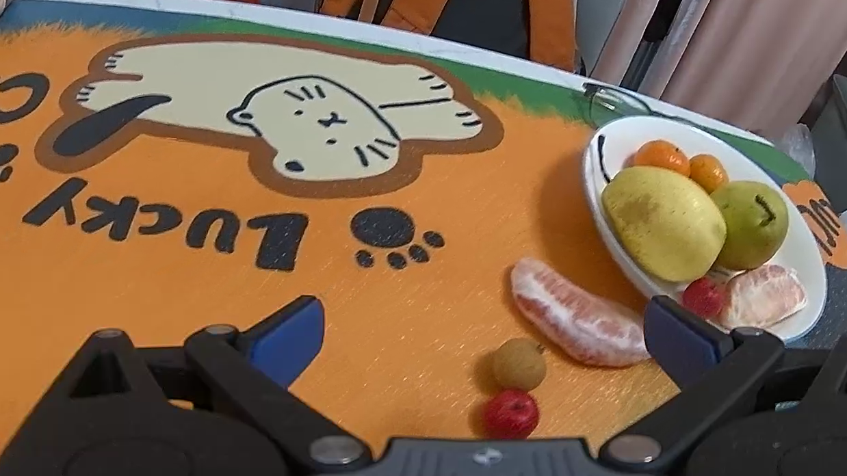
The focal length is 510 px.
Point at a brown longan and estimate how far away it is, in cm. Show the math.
Location: (520, 364)
Edge pixels: (488, 364), (546, 364)
Apparent size = 546 - 488 = 58 px
Physical size ≈ 2.7 cm
Depth = focal length · physical size / apparent size = 510 · 2.7 / 58 = 23.7 cm
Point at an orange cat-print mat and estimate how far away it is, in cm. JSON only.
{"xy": [217, 203], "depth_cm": 26.4}
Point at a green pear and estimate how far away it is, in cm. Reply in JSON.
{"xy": [751, 227], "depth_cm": 28.1}
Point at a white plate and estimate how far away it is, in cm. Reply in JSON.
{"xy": [811, 271], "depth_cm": 31.6}
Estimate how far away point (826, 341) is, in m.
0.317
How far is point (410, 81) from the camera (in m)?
0.405
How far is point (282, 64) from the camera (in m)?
0.376
